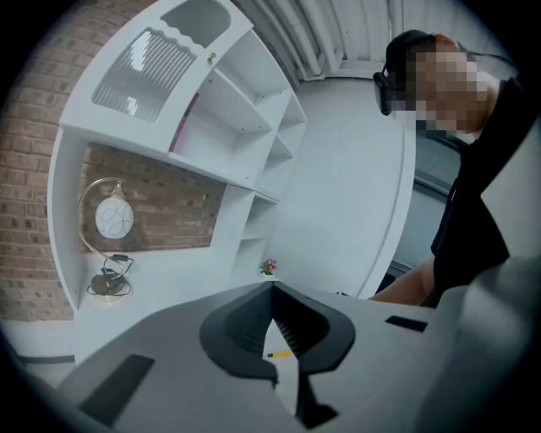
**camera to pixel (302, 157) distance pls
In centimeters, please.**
101.1 cm

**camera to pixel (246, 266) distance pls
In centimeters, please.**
84.7 cm

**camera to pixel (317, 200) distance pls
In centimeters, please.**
92.5 cm

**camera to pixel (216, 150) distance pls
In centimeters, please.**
62.4 cm

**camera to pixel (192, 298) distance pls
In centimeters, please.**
43.3 cm

